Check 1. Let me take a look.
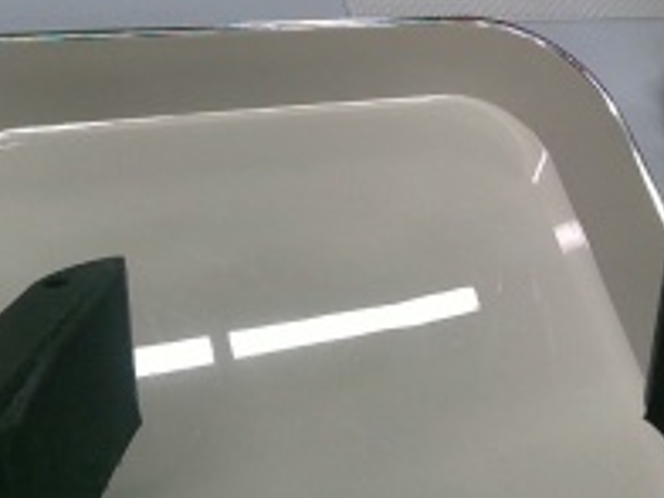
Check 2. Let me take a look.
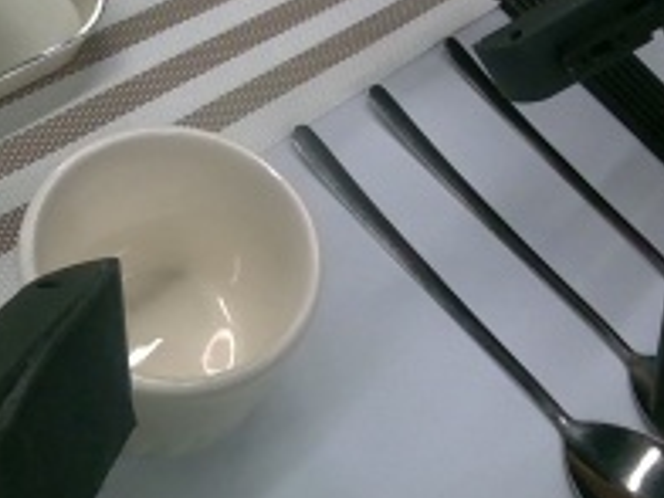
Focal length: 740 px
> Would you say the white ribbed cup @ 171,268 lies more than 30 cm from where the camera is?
no
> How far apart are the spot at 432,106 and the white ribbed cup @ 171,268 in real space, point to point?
12.6 cm
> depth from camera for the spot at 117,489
19.0 cm
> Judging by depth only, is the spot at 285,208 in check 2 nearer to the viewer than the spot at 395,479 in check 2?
yes
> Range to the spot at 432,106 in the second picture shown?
28.4 cm
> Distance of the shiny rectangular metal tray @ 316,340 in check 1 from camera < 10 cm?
no
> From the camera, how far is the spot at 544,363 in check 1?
15.4 cm
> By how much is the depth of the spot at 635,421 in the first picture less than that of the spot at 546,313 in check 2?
10.0 cm
